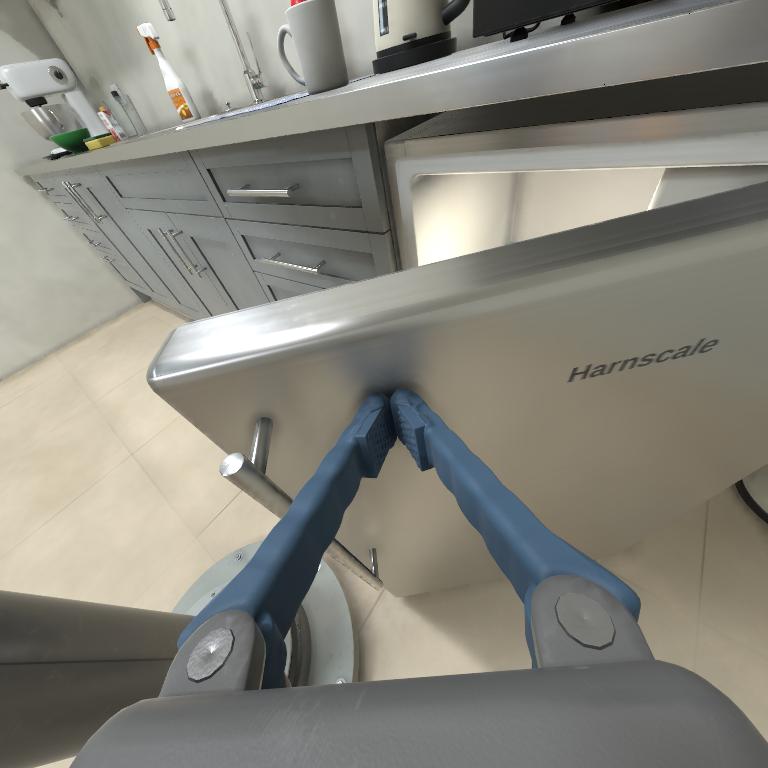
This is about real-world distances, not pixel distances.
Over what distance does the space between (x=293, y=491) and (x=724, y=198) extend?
324mm

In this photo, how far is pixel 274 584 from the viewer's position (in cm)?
8.0

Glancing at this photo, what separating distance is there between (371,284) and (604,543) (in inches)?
27.63

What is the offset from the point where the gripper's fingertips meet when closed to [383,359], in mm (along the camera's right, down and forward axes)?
(-6, -30, -25)

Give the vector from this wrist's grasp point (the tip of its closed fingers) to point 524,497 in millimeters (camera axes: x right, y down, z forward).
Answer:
(150, 109, 149)

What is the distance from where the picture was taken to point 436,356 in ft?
0.505

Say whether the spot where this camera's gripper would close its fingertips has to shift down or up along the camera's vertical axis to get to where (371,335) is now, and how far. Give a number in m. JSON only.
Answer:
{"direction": "up", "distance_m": 0.041}

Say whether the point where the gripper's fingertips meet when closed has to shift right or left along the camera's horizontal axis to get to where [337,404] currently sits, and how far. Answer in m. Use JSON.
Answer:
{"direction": "left", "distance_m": 0.033}

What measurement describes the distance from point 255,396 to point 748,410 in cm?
38.5

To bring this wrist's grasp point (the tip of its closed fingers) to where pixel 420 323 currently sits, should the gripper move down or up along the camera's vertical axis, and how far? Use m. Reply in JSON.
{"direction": "up", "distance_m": 0.046}

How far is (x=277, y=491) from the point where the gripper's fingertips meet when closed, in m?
0.077

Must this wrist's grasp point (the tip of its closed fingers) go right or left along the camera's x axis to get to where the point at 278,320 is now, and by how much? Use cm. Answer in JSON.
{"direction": "left", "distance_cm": 6.0}

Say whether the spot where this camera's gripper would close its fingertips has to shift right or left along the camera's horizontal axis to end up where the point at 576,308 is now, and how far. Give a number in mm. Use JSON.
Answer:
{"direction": "right", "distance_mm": 88}

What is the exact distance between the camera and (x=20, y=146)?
1692mm

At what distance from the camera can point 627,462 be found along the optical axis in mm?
292

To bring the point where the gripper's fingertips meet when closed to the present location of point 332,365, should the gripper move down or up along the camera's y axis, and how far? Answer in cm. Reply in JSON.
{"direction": "up", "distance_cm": 2.7}

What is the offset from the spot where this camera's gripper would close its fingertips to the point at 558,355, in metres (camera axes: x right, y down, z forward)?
(0.093, -0.034, -0.010)

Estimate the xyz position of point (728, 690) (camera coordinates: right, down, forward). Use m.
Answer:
(0.665, 0.591, 0.564)

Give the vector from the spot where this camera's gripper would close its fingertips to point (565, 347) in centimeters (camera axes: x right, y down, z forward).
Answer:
(9.5, -3.8, -1.4)

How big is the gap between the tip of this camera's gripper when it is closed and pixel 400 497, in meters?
0.139
